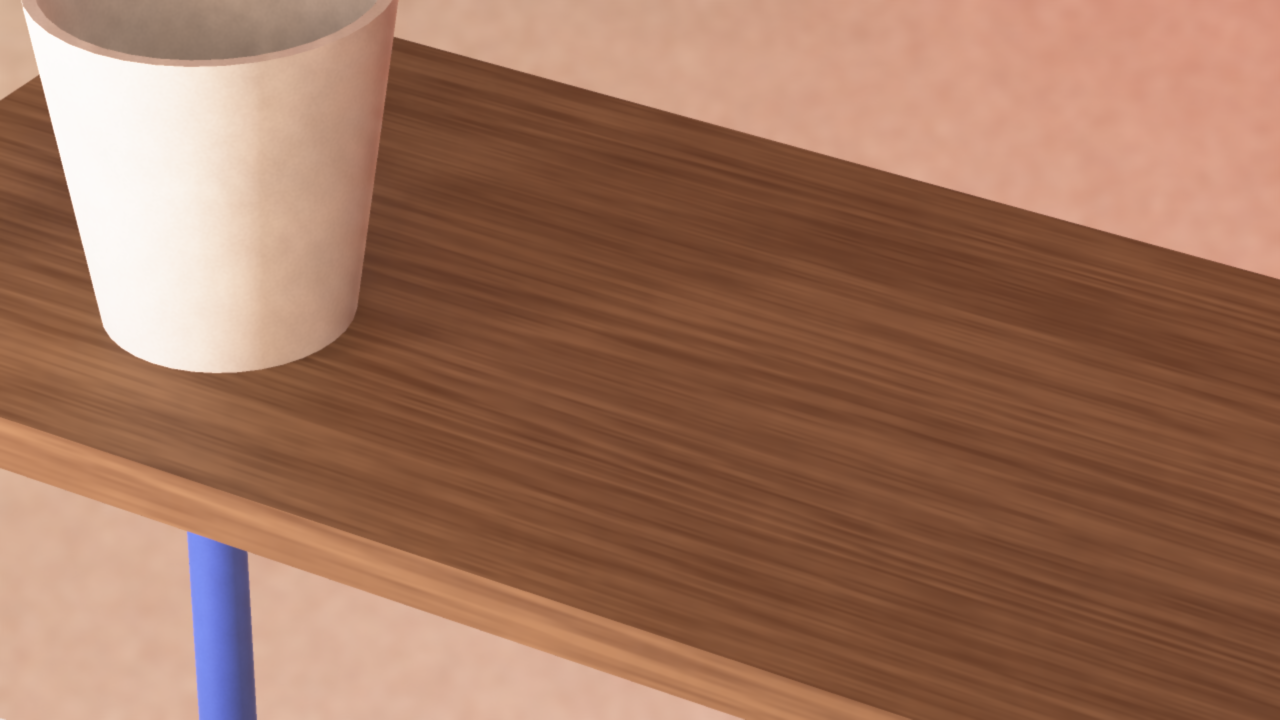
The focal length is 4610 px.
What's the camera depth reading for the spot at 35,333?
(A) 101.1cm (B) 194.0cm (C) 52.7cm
(A) 101.1cm
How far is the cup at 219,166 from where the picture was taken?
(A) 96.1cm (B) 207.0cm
(A) 96.1cm
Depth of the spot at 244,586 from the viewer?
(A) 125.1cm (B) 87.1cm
(A) 125.1cm
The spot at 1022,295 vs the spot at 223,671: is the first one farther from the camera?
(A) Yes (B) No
(B) No
